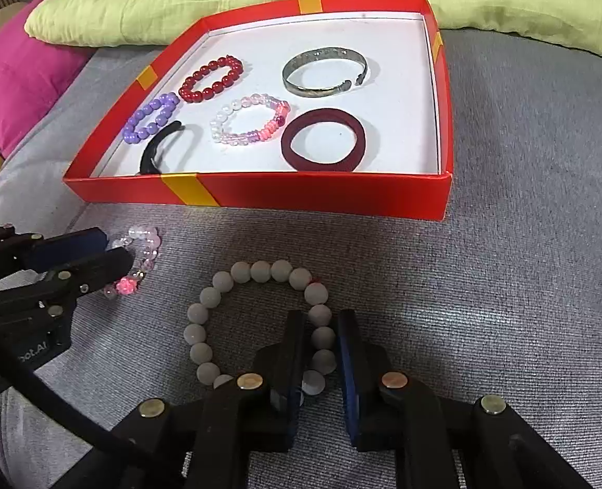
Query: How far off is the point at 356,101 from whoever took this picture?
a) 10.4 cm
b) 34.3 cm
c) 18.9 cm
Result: c)
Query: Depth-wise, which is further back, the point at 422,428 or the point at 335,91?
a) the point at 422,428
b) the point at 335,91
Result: b)
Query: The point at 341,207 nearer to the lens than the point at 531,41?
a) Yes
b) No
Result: a)
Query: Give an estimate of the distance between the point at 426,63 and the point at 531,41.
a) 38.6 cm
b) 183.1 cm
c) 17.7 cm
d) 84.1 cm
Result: c)
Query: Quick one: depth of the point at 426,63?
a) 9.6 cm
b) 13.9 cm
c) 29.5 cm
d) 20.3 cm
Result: d)
